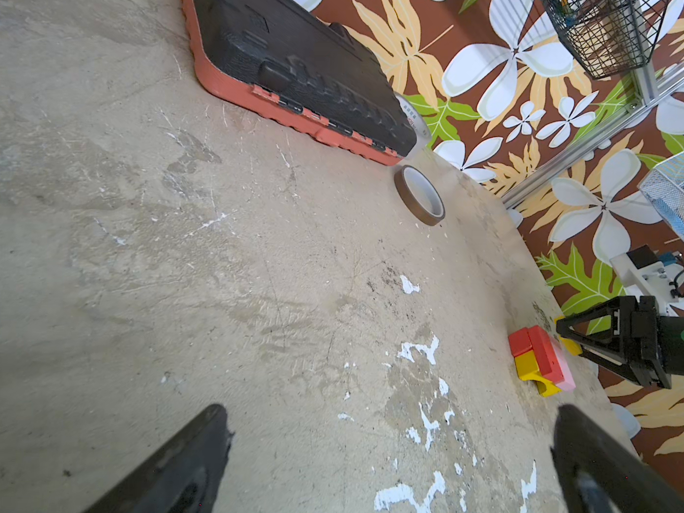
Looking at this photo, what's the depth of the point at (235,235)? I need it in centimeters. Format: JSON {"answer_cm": 24}
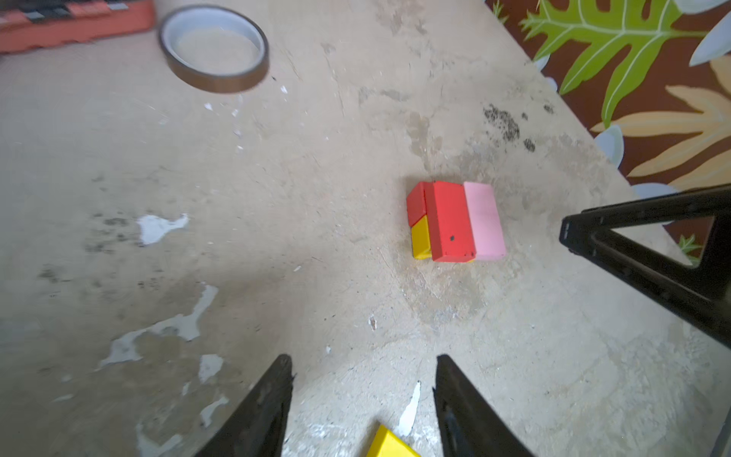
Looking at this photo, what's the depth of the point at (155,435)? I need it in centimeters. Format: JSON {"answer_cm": 14}
